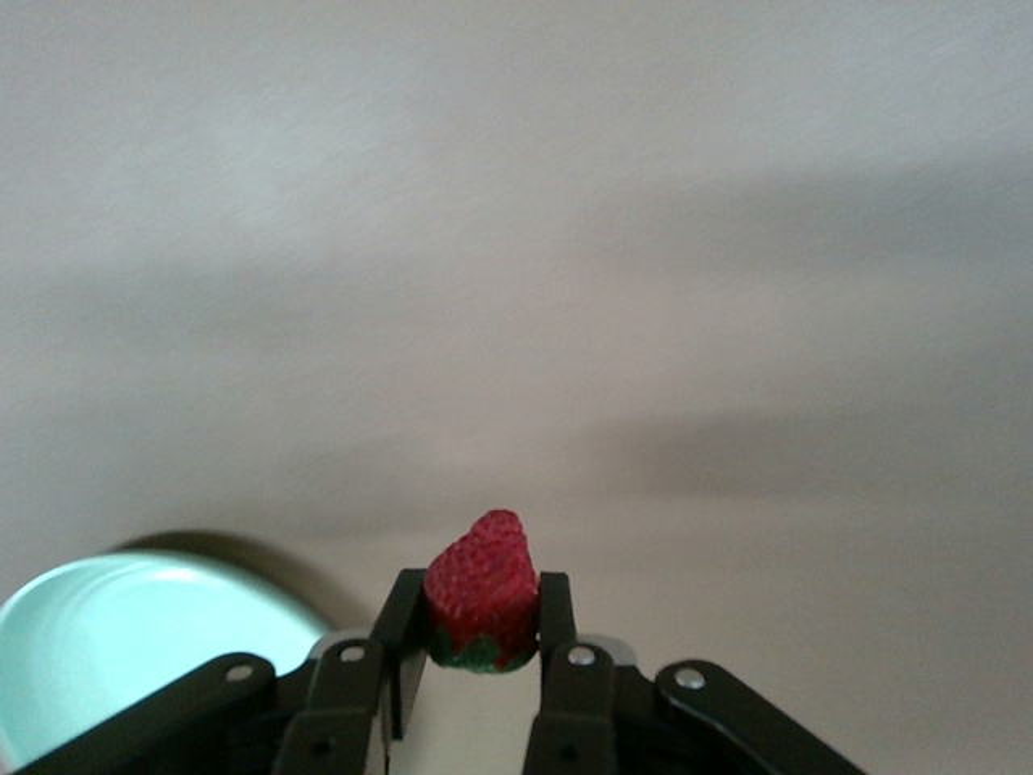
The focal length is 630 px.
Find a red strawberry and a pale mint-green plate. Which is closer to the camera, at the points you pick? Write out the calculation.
Red strawberry: at (481, 582), depth ≈ 13.8 cm
Pale mint-green plate: at (105, 628), depth ≈ 31.0 cm
Compare the depths: 13.8 < 31.0
Closer: red strawberry
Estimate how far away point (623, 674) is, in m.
0.121
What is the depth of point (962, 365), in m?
0.228
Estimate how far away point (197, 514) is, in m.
0.284
